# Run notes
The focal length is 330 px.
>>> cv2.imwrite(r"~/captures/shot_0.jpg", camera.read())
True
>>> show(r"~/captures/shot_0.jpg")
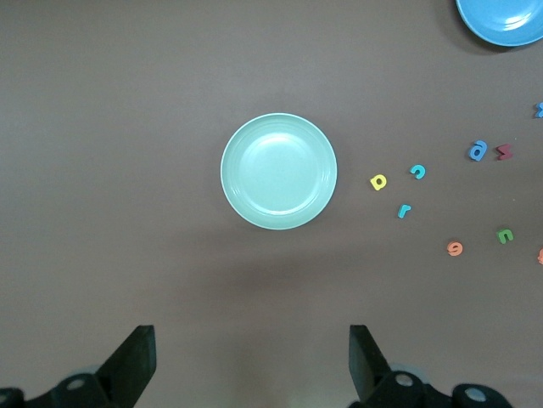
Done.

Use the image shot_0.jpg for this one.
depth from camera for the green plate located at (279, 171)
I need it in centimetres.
Roughly 58 cm.
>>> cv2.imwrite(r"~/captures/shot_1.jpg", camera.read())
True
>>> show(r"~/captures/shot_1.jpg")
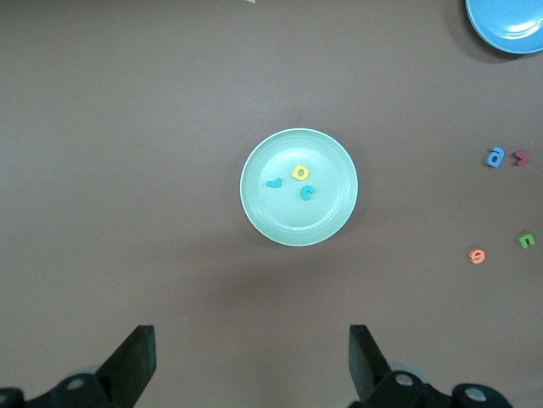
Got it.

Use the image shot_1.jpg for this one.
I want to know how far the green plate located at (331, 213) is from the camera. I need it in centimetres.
Roughly 57 cm.
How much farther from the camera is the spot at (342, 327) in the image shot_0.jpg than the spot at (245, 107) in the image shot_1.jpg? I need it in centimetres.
8 cm.
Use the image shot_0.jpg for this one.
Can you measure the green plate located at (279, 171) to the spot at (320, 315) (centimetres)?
Roughly 29 cm.
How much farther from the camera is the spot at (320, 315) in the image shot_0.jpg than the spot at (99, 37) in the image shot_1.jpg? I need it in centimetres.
10 cm.
